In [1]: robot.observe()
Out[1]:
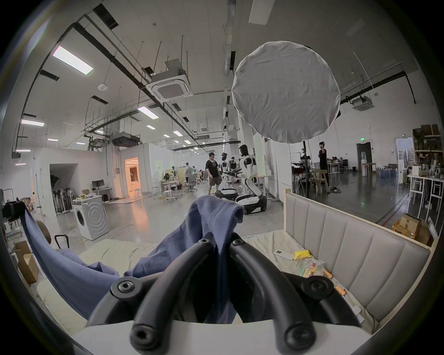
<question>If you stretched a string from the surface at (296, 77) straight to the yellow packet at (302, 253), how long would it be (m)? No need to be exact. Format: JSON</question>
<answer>{"value_m": 1.1}</answer>
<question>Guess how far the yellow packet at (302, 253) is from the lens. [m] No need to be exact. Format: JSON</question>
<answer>{"value_m": 0.6}</answer>
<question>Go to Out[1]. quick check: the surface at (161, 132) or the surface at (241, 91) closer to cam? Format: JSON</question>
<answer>{"value": "surface at (241, 91)"}</answer>
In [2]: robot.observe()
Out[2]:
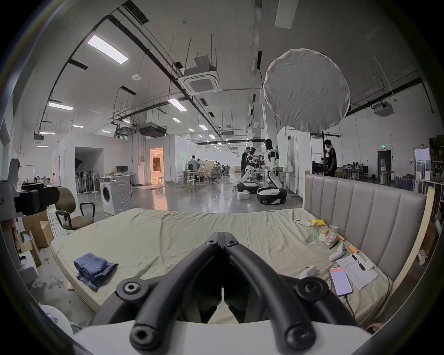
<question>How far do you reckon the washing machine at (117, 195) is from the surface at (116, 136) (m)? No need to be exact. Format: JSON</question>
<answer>{"value_m": 6.0}</answer>
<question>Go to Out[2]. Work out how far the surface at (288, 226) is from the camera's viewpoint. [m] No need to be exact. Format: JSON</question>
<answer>{"value_m": 0.8}</answer>
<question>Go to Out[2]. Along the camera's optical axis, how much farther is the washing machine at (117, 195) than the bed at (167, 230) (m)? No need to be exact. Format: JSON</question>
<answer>{"value_m": 1.3}</answer>
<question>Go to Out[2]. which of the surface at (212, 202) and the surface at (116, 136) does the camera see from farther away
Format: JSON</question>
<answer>{"value": "surface at (116, 136)"}</answer>
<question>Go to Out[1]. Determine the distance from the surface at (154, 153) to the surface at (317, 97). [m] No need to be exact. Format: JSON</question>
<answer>{"value_m": 7.7}</answer>
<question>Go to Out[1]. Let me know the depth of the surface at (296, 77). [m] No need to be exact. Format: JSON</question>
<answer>{"value_m": 0.6}</answer>
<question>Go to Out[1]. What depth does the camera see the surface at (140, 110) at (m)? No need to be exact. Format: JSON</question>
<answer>{"value_m": 3.5}</answer>
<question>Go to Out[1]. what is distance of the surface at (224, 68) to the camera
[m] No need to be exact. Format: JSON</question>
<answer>{"value_m": 4.0}</answer>
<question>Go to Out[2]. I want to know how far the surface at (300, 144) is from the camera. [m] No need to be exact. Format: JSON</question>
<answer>{"value_m": 2.9}</answer>
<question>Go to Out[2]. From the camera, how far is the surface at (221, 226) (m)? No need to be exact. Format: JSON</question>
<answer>{"value_m": 1.0}</answer>
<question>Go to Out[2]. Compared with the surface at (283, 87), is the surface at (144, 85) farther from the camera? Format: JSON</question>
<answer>{"value": true}</answer>
